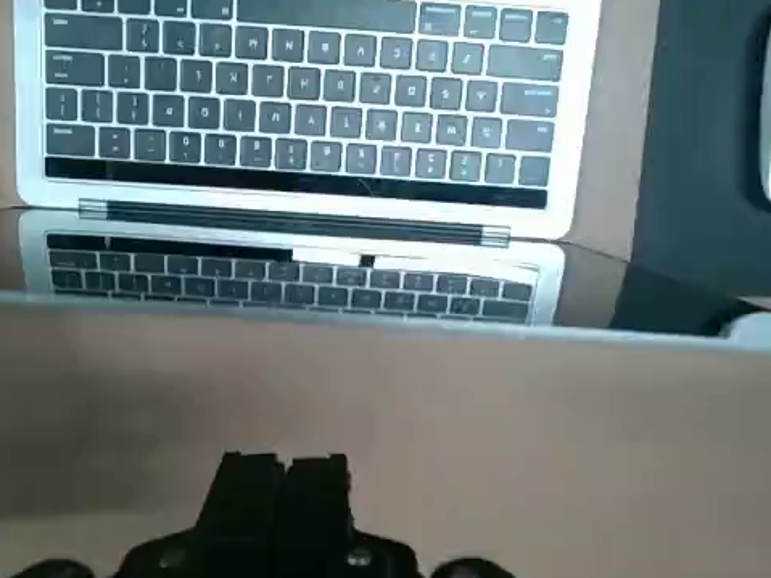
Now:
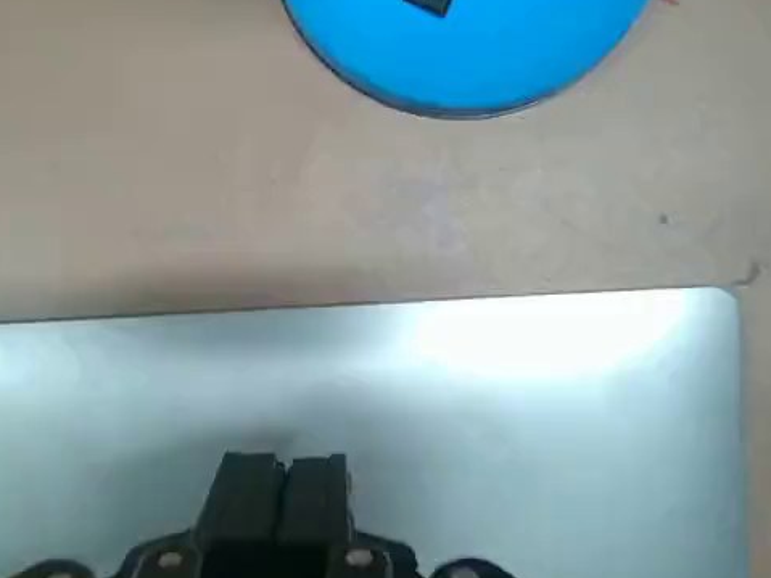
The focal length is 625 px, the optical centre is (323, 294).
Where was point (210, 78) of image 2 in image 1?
out of view
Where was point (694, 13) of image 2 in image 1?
out of view
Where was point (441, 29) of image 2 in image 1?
out of view
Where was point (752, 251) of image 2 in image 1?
out of view
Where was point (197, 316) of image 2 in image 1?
out of view
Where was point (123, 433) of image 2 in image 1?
out of view
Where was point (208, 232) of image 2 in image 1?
out of view
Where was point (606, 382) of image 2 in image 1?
out of view
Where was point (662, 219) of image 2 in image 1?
out of view
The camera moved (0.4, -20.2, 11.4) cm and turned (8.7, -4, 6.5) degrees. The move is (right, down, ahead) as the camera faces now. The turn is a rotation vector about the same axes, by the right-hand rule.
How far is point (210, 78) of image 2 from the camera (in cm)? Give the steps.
In image 1: out of view, so can't triangulate
Depth by eye ≈ 22.7 cm
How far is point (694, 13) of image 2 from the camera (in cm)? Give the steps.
In image 1: out of view, so can't triangulate
Depth by eye ≈ 21.9 cm
